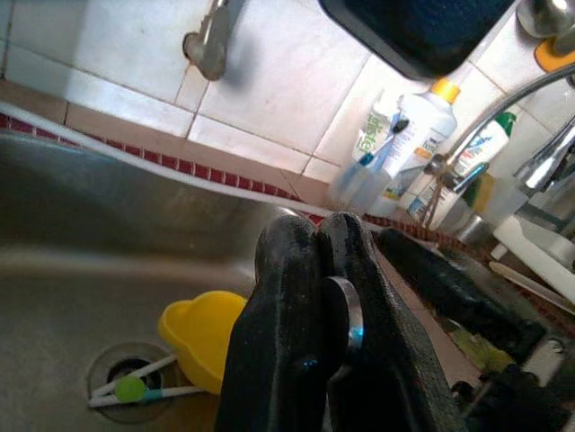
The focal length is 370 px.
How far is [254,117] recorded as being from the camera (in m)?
0.478

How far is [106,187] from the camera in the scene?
362 mm

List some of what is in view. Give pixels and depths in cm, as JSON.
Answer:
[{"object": "yellow cup", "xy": [202, 337], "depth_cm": 35.7}, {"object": "drain", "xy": [119, 368], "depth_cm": 33.7}]

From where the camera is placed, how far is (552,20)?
524mm

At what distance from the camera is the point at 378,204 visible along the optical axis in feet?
1.841

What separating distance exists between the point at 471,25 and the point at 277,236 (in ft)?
1.667

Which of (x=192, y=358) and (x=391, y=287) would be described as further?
(x=192, y=358)

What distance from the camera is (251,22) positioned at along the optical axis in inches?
15.98

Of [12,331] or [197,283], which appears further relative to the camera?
[197,283]

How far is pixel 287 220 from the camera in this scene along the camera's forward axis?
0.316 feet

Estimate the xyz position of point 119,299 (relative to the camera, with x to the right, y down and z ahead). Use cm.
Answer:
(-18.8, 8.9, 39.2)

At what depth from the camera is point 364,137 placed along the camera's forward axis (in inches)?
18.55

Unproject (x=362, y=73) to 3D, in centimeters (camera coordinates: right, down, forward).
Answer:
(10.0, -20.3, 50.5)

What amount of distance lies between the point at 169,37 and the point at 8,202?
228 mm

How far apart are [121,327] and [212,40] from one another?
11.82 inches

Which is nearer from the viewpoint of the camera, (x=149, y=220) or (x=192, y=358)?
(x=192, y=358)

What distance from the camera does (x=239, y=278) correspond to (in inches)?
18.97

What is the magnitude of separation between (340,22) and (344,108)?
11.8 centimetres
